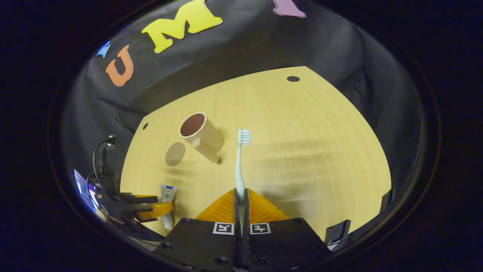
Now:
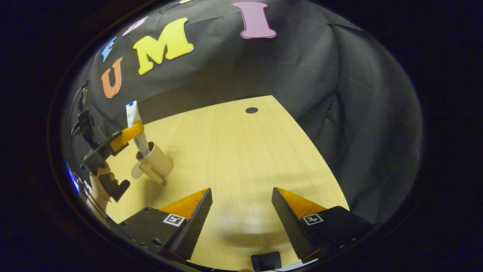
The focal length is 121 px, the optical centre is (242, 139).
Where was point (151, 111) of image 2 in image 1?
[178, 87]
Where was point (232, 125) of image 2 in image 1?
[280, 93]
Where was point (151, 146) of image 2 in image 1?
[200, 118]
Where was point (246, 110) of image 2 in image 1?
[288, 78]
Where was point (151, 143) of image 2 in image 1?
[199, 116]
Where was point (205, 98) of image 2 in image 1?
[239, 67]
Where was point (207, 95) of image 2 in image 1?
[242, 64]
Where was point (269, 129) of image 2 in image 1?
[317, 98]
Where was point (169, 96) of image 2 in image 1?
[197, 69]
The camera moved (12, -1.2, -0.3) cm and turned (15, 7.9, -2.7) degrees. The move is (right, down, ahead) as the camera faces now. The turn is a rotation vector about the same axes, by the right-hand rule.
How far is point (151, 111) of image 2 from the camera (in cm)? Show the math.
In image 1: (178, 87)
Lens distortion: too large to triangulate
Estimated depth ≈ 56.7 cm
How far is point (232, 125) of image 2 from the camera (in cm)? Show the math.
In image 1: (280, 93)
Lens distortion: too large to triangulate
Estimated depth ≈ 44.4 cm
